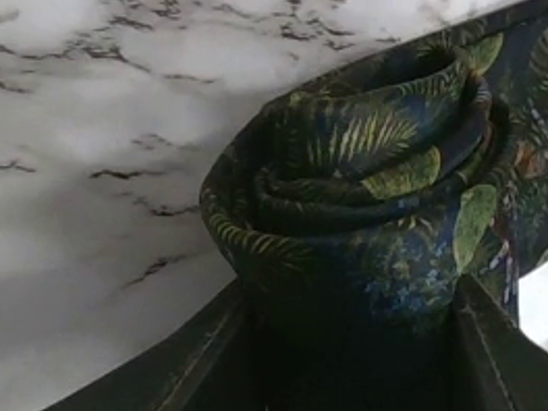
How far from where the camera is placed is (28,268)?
15.2 centimetres

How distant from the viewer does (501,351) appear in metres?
0.100

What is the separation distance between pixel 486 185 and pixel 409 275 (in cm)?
2.1

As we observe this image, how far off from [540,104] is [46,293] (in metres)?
0.119

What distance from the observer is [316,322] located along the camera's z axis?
11.9cm

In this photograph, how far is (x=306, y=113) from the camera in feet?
0.409

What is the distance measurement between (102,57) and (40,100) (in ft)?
0.043

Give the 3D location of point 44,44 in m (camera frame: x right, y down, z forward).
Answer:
(-0.038, -0.027, 0.143)

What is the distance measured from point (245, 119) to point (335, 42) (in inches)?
1.01

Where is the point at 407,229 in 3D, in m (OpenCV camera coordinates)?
(0.019, 0.003, 0.114)

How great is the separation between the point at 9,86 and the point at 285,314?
6.2 centimetres

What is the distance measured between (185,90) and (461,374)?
3.03 inches

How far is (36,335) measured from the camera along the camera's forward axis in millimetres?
156

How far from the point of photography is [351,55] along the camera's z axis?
174 millimetres

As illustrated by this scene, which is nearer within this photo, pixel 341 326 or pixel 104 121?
pixel 341 326

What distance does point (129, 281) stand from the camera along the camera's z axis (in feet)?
0.534

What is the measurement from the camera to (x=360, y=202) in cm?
11.9

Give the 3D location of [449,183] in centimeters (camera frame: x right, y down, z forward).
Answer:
(2.7, -0.3, 12.3)

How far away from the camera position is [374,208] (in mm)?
117
